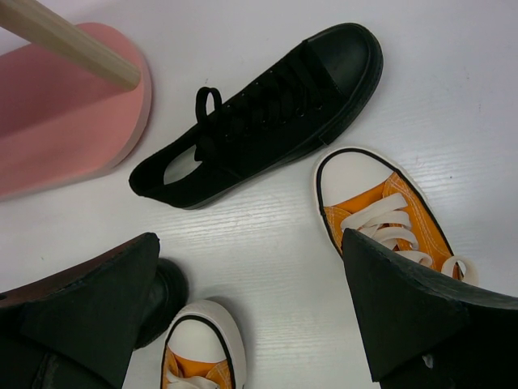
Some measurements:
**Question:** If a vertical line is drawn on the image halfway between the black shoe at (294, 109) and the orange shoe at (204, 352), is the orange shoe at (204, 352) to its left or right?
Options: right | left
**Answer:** left

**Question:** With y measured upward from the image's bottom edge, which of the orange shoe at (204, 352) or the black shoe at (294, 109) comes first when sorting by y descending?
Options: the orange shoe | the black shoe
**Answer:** the black shoe

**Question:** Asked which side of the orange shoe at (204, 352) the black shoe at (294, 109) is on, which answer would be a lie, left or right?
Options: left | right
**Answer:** left

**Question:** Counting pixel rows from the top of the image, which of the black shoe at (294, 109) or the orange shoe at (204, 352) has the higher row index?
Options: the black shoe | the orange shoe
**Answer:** the orange shoe

